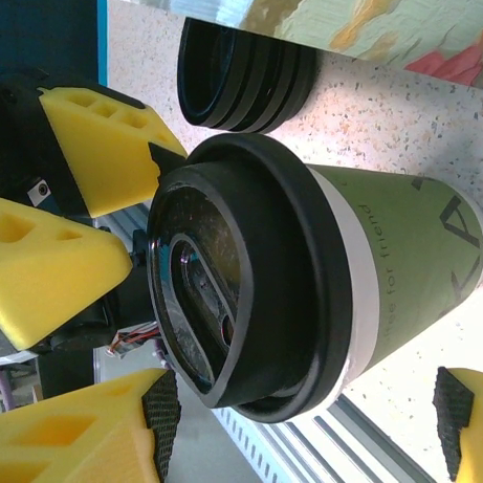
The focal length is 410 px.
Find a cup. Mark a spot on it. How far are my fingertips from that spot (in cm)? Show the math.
Where the fingertips would meet: at (305, 388), depth ≈ 9.3 cm
Cup: at (295, 272), depth ≈ 9.8 cm
Forward = object depth − fingertip depth = 9.8 − 9.3 = 0.5 cm
Right of the fingertips ≈ -0.2 cm
Down from the fingertips ≈ -2.6 cm
Distance = √(forward² + right² + down²) = √(0.5² + (-0.2)² + (-2.6)²) = 2.7 cm
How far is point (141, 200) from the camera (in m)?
0.18
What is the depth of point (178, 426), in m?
0.51
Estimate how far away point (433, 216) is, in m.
0.15
